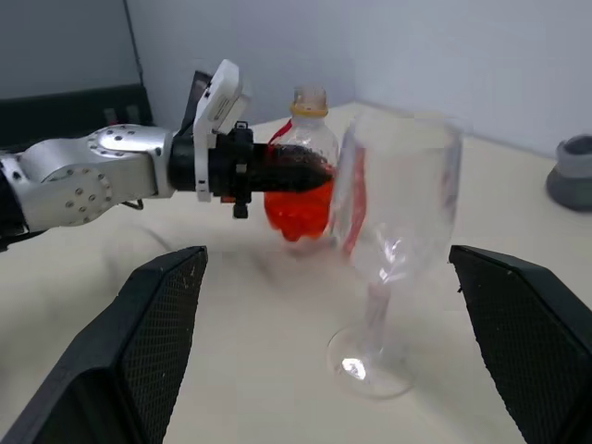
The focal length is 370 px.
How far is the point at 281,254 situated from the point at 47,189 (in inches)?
8.35

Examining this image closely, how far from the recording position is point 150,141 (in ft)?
0.989

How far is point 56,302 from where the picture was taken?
12.88 inches

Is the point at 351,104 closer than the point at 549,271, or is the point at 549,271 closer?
the point at 549,271

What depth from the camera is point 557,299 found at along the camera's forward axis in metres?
0.068

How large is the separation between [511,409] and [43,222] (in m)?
0.307

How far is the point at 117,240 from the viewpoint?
0.409m

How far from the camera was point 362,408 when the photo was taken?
0.241 metres

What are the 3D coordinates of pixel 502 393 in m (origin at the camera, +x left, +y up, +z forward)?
(-0.046, -0.037, 0.079)

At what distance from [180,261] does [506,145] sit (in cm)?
70.2

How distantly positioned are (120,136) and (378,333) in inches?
10.23

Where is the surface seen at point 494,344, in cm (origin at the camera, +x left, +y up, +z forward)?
(-4.6, -2.8, 8.3)

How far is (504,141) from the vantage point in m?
0.642

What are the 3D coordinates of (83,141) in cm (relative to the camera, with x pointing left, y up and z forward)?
(16.8, 6.6, 28.7)

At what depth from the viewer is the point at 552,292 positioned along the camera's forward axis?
6.9 centimetres

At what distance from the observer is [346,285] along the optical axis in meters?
0.340

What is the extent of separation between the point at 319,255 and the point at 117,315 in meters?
0.318

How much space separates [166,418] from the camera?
0.072m

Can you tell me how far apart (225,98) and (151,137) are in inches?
2.97

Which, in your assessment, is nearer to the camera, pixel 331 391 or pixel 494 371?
pixel 494 371

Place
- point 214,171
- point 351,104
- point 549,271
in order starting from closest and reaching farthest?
point 549,271 < point 214,171 < point 351,104

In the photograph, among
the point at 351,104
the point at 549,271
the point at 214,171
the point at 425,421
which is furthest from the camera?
the point at 351,104

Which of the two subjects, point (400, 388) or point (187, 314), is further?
point (400, 388)
